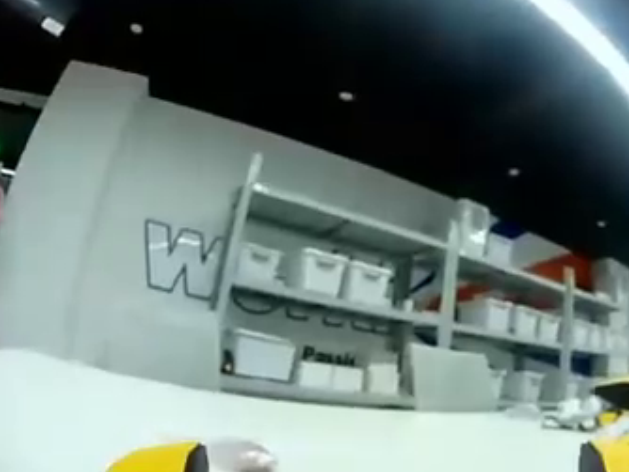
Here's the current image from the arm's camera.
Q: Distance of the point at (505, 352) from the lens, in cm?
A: 329.0 cm
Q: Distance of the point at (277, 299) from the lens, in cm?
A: 285.5 cm
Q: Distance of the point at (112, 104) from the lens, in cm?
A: 265.8 cm
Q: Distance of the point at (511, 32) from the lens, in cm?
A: 186.8 cm
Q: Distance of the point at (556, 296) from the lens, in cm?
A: 314.4 cm
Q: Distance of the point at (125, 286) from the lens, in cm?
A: 260.4 cm
